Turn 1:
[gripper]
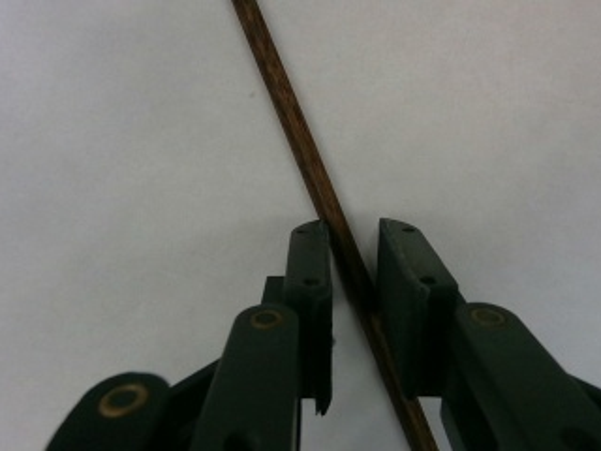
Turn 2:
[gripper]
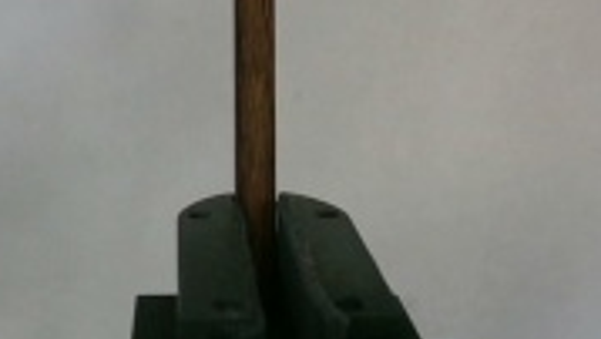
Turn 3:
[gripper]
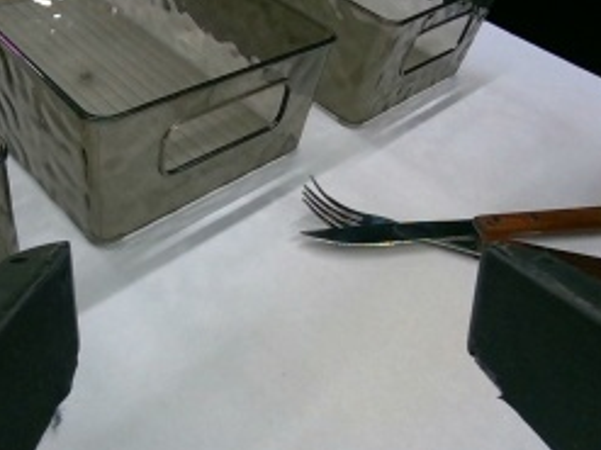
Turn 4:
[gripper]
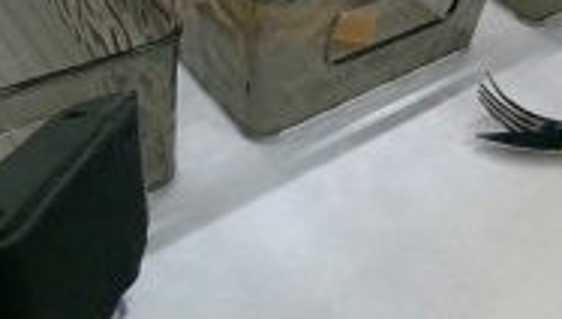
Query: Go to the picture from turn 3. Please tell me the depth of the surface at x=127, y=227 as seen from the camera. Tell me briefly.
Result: About 25.0 centimetres.
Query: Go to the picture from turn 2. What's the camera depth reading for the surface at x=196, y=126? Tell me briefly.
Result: Close to 17.4 centimetres.
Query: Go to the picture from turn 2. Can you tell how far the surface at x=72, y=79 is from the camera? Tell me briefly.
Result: Estimated at 17.1 centimetres.
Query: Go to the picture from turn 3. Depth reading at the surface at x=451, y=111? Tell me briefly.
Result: About 41.8 centimetres.
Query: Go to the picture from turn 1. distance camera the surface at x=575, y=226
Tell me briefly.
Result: It's roughly 10.8 centimetres from the lens.
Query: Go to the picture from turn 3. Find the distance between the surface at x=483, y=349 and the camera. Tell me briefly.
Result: 9.8 centimetres from the camera.
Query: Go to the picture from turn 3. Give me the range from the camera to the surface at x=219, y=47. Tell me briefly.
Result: The camera is 35.0 centimetres from the surface at x=219, y=47.
